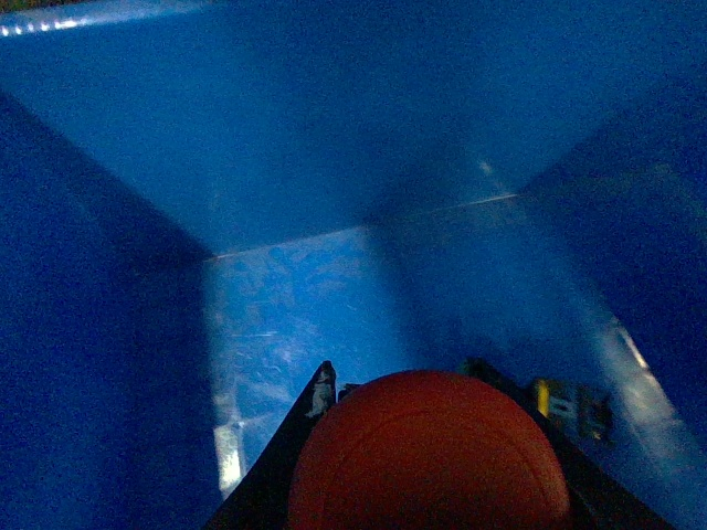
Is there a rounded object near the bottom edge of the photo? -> Yes, there is.
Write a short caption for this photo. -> A rounded red object in front of a dim blue container-like interior.
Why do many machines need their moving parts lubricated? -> Lubrication reduces friction and wear between parts that rub together.
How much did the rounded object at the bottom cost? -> Can't tell from the photo.
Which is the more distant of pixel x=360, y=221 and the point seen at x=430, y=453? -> pixel x=360, y=221
